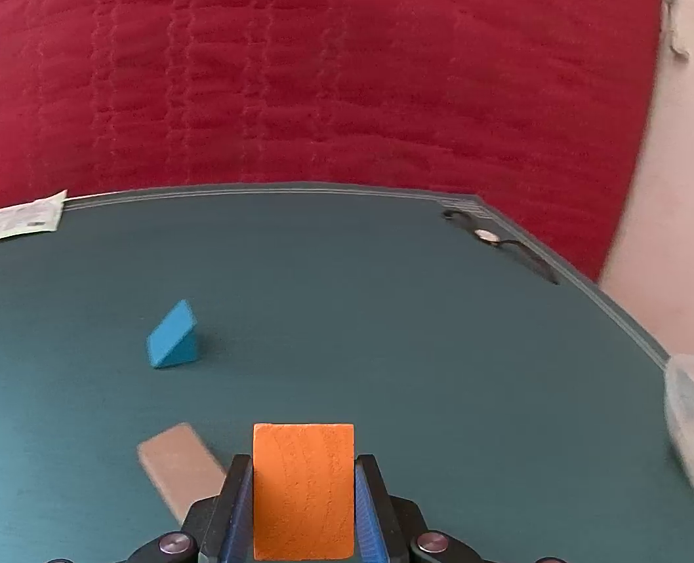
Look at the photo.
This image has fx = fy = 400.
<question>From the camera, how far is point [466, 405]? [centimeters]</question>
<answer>I'd say 23.6 centimeters.</answer>
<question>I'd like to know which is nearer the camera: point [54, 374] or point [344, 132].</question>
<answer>Point [54, 374] is nearer.</answer>
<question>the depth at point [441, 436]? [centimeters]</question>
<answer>21.2 centimeters.</answer>
